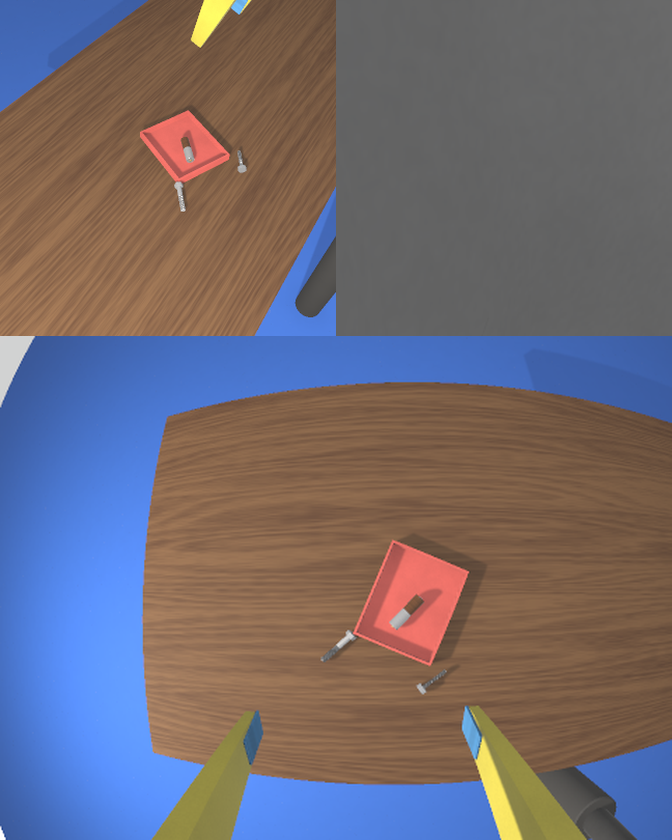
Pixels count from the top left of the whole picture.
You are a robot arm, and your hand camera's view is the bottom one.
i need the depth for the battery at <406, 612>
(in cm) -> 41.1
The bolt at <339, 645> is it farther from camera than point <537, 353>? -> no
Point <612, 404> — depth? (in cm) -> 121.5
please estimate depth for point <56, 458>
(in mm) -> 1811
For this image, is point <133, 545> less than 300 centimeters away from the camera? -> yes
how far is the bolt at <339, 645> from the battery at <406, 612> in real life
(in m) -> 0.096
